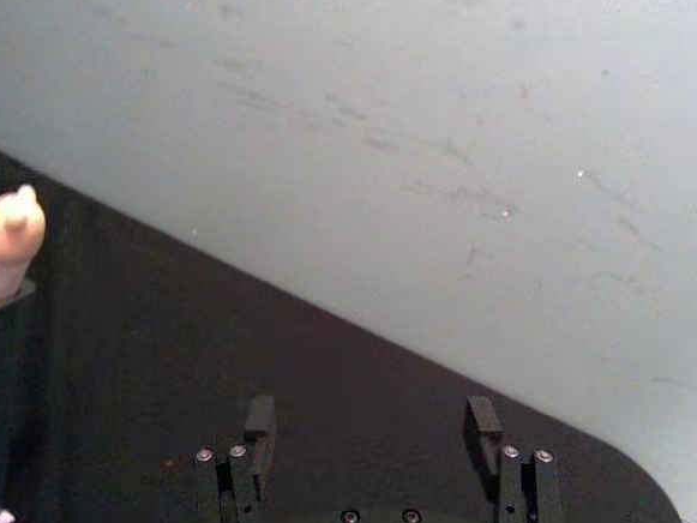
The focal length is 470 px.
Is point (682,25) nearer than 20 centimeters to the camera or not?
No.
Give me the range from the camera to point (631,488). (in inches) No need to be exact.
14 inches.
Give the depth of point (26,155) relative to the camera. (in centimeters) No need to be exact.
50 centimeters.
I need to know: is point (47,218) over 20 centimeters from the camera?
Yes.
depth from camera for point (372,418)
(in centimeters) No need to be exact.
34 centimeters.
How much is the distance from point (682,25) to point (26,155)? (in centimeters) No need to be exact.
60 centimeters.
